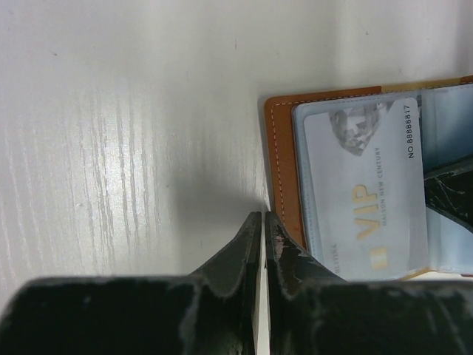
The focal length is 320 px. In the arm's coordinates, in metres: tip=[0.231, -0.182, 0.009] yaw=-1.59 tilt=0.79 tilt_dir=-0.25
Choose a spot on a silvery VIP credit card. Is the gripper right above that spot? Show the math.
Silvery VIP credit card: at (363, 188)
Spot straight below the gripper: (262, 217)
Offset right in the picture ≈ 0.046 m
Offset up in the picture ≈ 0.014 m
Picture right, in the arm's axes = (cos(yaw), sin(yaw)) = (cos(-1.59), sin(-1.59)) = (-0.019, -1.000)
Picture up, in the arm's axes = (-sin(yaw), cos(yaw)) = (1.000, -0.019)
Move = offset right × picture right + offset up × picture up = 0.046 × (-0.019, -1.000) + 0.014 × (1.000, -0.019) = (0.013, -0.046) m
New position = tip + move = (0.231, -0.182) + (0.013, -0.046) = (0.244, -0.228) m
Length of the move = √(0.013² + (-0.046)²) = 0.048 m
Lined up (within 0.02 m)? 0.048 ≥ 0.02, so no
